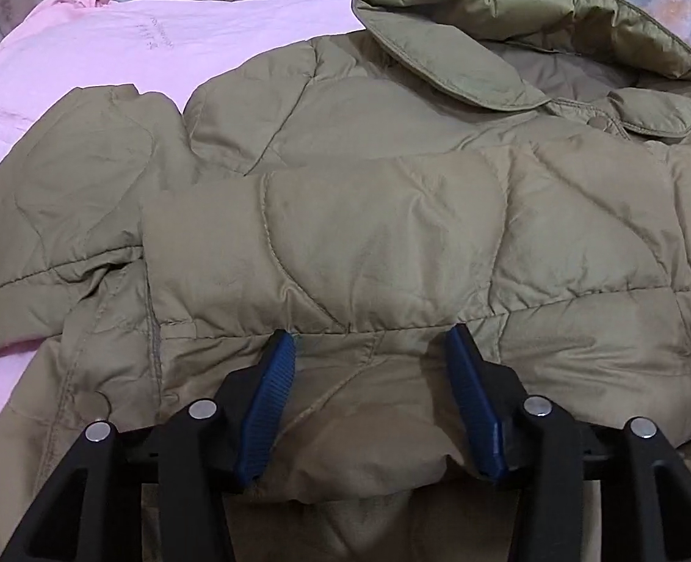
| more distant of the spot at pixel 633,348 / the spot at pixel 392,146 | The spot at pixel 392,146. |
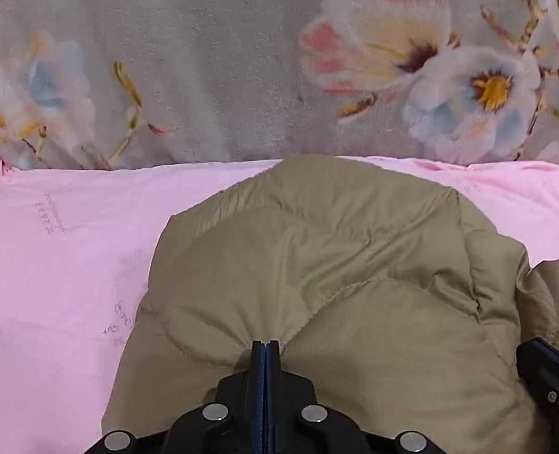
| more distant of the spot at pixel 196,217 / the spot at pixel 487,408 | The spot at pixel 196,217. |
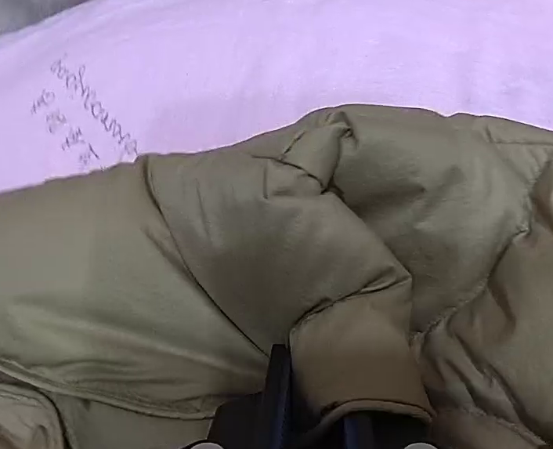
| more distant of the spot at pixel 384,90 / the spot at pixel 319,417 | The spot at pixel 384,90. |
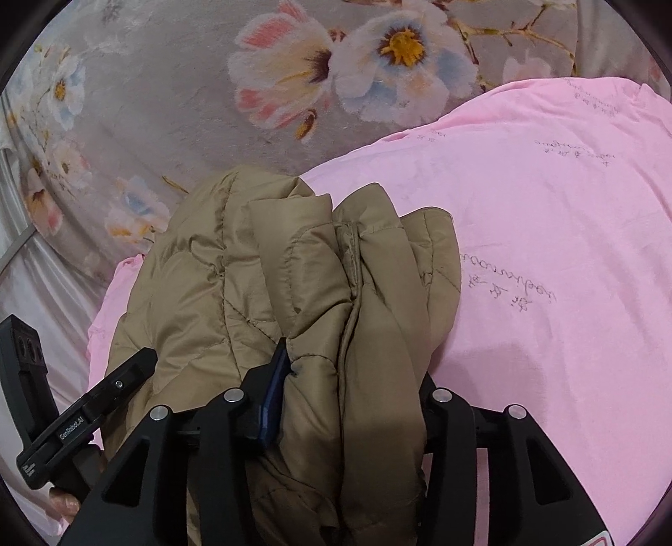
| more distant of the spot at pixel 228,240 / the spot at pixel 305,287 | The spot at pixel 228,240. |
